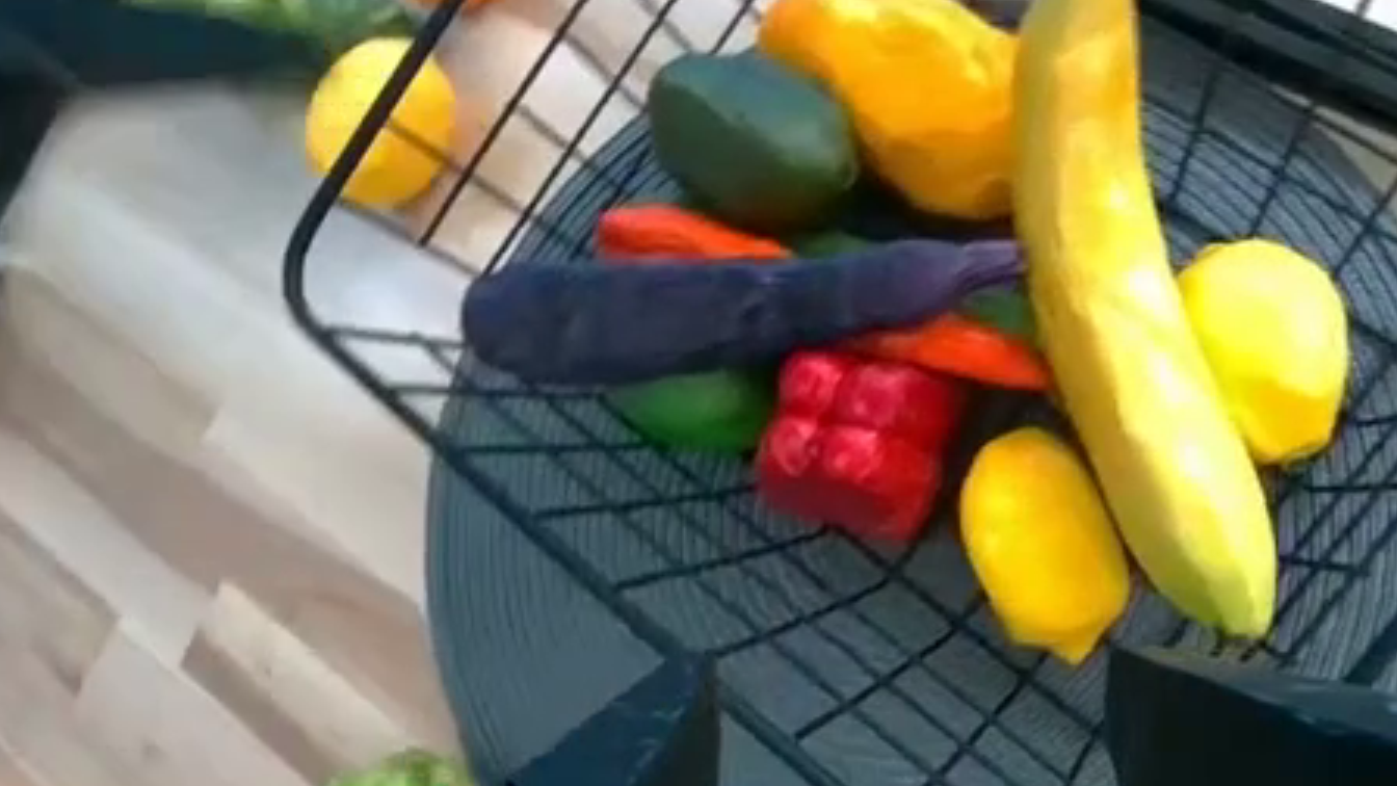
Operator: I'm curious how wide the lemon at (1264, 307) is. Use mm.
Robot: 41 mm
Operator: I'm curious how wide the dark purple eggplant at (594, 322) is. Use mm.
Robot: 29 mm
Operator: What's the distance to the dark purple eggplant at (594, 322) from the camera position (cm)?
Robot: 28.8 cm
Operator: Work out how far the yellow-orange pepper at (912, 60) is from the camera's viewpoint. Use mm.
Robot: 312 mm
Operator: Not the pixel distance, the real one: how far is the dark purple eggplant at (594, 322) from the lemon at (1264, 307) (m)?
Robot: 0.190 m
